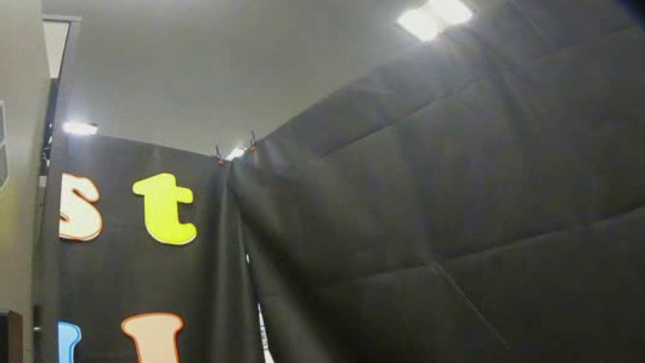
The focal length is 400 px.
Query: Please report the distance between the lens and the spot at (479, 306).
a: 0.664 m b: 1.254 m c: 0.351 m d: 0.186 m
Result: a: 0.664 m
Query: What's the range from the camera to the spot at (171, 131)?
a: 1.404 m b: 0.433 m c: 0.641 m d: 0.948 m
Result: a: 1.404 m
Query: How far away does the spot at (265, 231) sit from the point where this was shot?
a: 1.097 m b: 0.556 m
Result: a: 1.097 m
Query: how far apart the spot at (171, 131) and the spot at (97, 16)
a: 0.661 m b: 0.426 m
Result: a: 0.661 m
Query: Is distance camera to the spot at (97, 16) smaller than 0.71 m?
a: Yes b: No
Result: b: No
